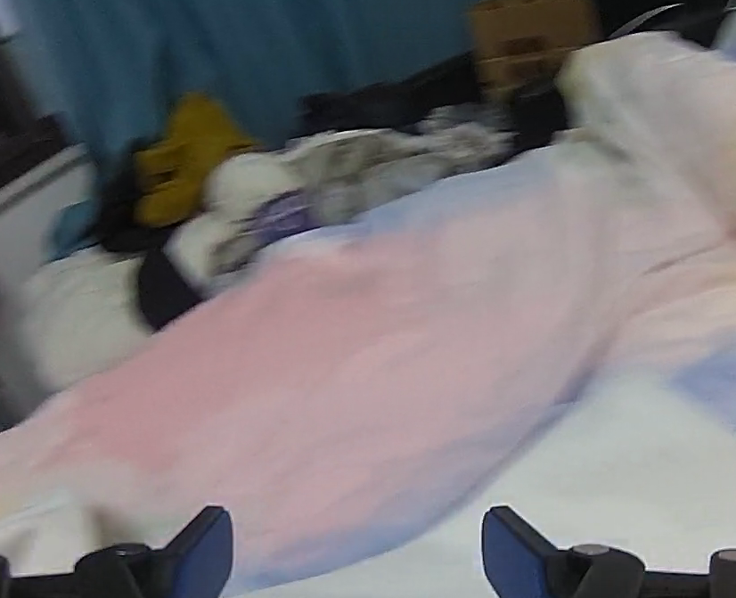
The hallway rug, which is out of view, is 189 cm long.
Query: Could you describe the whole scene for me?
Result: A rumpled cover in soft pink, white and pale blue is spread over what looks like a bed, with the tips of a dark gripper showing at the bottom edge. Behind it is a jumble of soft-looking items in white, grey, black and mustard yellow, along with a brown box. A blue-teal curtain hangs at the back, and the picture is rather blurry.
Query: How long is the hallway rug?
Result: 189 cm
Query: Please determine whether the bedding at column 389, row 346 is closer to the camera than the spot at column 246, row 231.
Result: yep
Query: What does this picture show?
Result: It shows a blurry view of a pastel pink, white and blue cover on what looks like a bed, with a heap of mixed items and a blue-teal curtain behind it.
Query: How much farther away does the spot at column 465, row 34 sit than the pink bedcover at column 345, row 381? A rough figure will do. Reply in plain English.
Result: Measured from the camera, the spot at column 465, row 34 sits behind the pink bedcover at column 345, row 381 by 49 inches.
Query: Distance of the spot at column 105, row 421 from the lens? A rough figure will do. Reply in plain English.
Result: Seen from the camera, the spot at column 105, row 421 lies at a depth of 20 inches.
